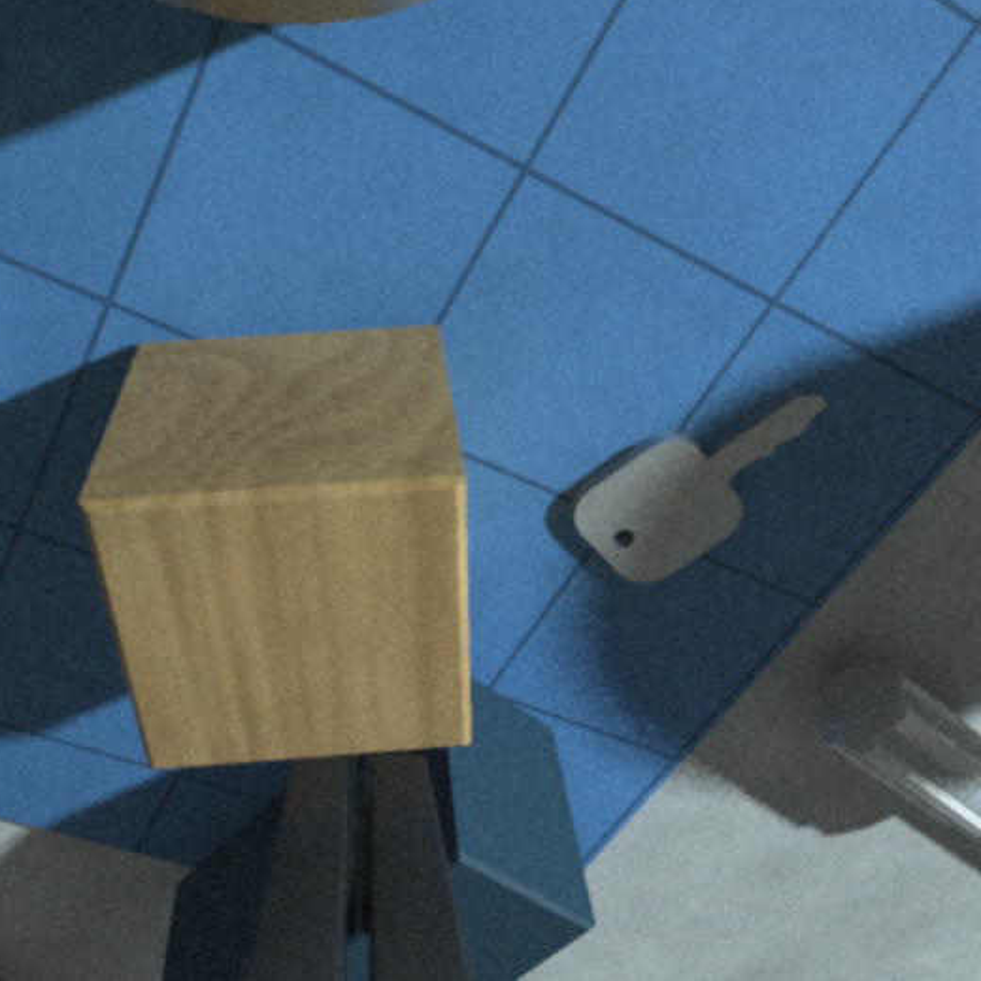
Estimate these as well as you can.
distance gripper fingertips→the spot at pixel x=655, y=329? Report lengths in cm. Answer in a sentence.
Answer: The straight-line distance between the gripper tips and the spot at pixel x=655, y=329 is 8 centimetres.
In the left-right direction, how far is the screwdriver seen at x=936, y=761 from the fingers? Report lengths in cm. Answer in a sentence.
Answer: The left/right displacement of the screwdriver seen at x=936, y=761 relative to the tool tip is 11 centimetres right.
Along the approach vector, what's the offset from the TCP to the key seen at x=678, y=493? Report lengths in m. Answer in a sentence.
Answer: Moving straight along its axis, the tool tip reaches the level of the key seen at x=678, y=493 after 0.06 metres.
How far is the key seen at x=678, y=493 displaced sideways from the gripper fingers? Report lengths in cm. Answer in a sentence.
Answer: The left/right gap between the gripper fingers and the key seen at x=678, y=493 measures 5 centimetres right.
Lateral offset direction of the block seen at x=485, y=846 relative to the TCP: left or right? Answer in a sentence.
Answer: For alignment with the block seen at x=485, y=846, the direction of travel is right.
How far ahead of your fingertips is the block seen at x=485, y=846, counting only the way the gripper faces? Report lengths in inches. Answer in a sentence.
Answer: The approach-axis offset between the TCP and the block seen at x=485, y=846 is 1 inch.
